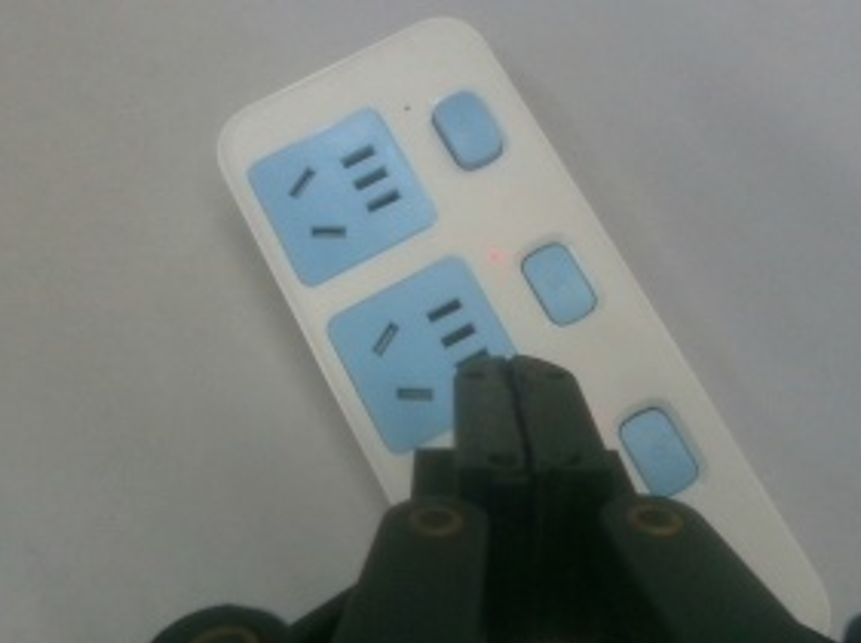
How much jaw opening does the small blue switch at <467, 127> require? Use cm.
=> around 1.3 cm
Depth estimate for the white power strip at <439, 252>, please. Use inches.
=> around 5.9 in
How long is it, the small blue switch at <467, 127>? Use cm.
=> around 1.9 cm
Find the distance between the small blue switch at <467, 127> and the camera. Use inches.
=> around 6.1 in
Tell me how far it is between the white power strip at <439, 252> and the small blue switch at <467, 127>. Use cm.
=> around 3.1 cm
